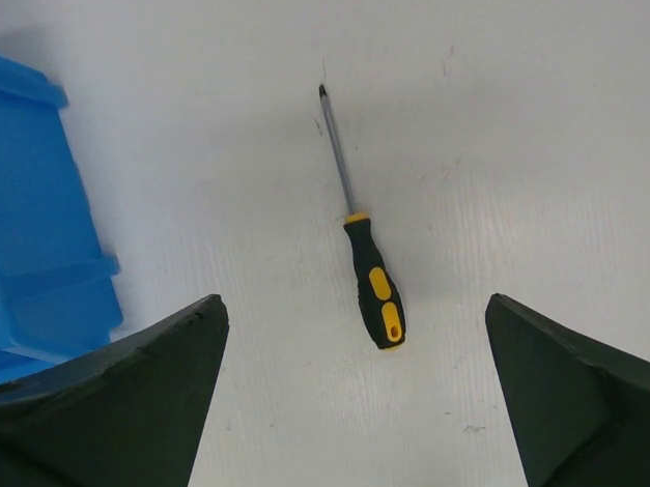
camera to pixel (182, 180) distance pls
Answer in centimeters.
I'd estimate 35.7cm.
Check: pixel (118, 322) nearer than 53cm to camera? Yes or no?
yes
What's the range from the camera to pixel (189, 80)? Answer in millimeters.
349mm from the camera.
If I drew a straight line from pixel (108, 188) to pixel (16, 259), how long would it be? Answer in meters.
Looks like 0.099m.
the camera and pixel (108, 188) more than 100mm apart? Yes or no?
yes
